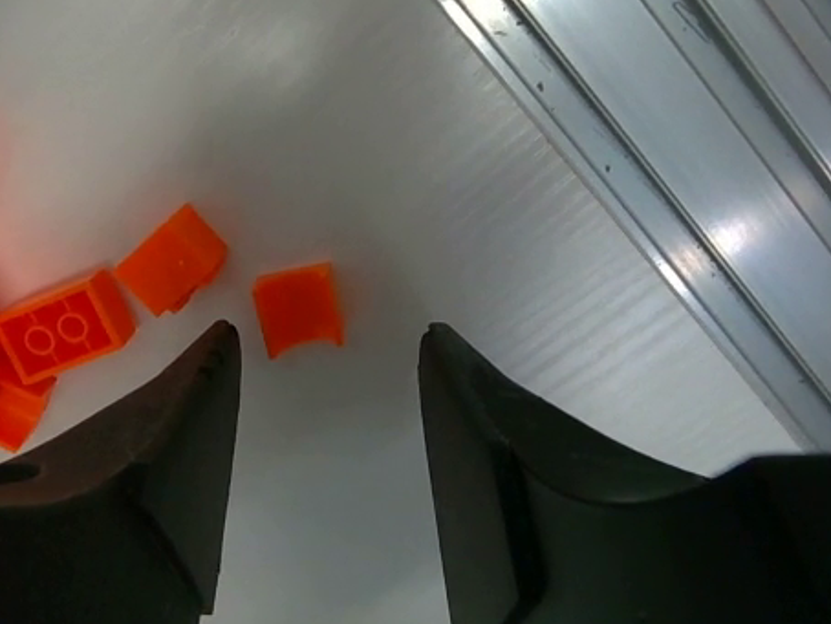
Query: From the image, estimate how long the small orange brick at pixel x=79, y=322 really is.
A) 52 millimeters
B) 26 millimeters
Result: B)
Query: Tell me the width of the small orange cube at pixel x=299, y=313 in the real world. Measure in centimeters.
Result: 1.7 centimeters.
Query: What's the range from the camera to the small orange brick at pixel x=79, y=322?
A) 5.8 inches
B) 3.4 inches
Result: A)
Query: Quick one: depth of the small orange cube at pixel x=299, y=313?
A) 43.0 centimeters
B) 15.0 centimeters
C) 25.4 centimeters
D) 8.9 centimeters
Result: B)
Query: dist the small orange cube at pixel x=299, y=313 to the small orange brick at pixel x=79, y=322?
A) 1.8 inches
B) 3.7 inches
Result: A)
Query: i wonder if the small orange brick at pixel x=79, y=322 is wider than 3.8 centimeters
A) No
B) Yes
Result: A)
